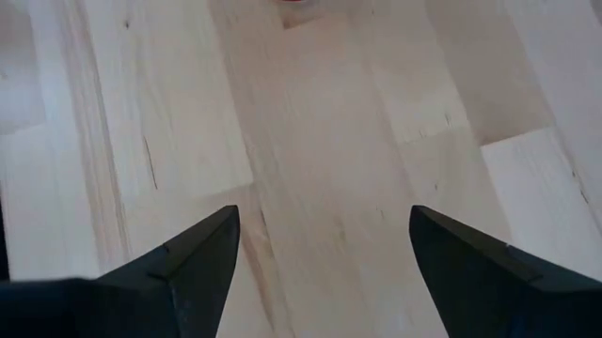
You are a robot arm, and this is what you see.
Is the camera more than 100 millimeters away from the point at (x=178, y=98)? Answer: yes
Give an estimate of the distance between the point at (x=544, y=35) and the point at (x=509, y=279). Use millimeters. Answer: approx. 198 millimeters
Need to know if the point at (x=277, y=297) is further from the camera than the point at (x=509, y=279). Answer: yes
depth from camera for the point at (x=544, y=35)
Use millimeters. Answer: approx. 191 millimeters
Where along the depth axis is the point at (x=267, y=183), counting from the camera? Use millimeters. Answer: approx. 199 millimeters
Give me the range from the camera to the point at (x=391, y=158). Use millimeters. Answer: approx. 192 millimeters
